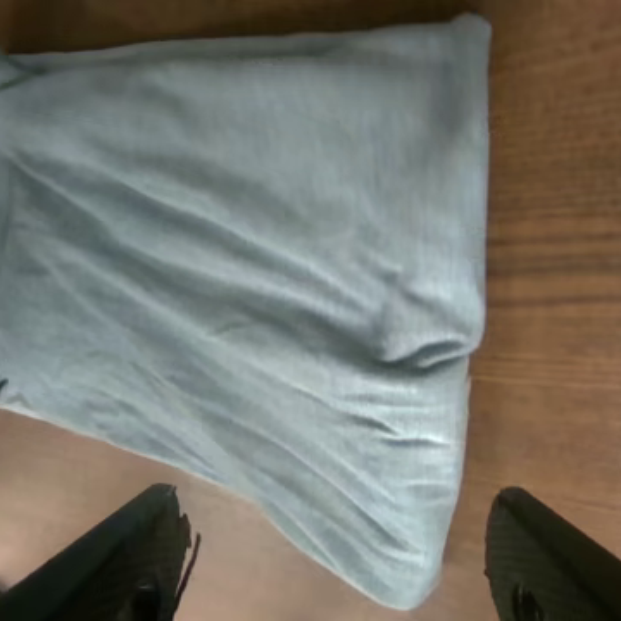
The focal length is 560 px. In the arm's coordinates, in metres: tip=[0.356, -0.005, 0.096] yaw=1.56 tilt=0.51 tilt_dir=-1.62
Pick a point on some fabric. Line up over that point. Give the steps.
Fabric: pixel (173, 218)
Spot straight below the gripper: (500, 302)
Gap right in the picture ~ -0.124 m
Gap up in the picture ~ 0.015 m
Picture right, in the arm's axes = (cos(yaw), sin(yaw)) = (cos(1.56), sin(1.56)) = (0.011, 1.000)
Picture up, in the arm's axes = (-sin(yaw), cos(yaw)) = (-1.000, 0.011)
Move = gap right * picture right + gap up * picture up = -0.124 * (0.011, 1.000) + 0.015 * (-1.000, 0.011) = (-0.016, -0.124) m
New position = tip + move = (0.356, -0.005) + (-0.016, -0.124) = (0.340, -0.129) m
Distance to move = sqrt((-0.016)**2 + (-0.124)**2) = 0.125 m
Lined up before moving (within 0.02 m)? 0.125 >= 0.02, so no
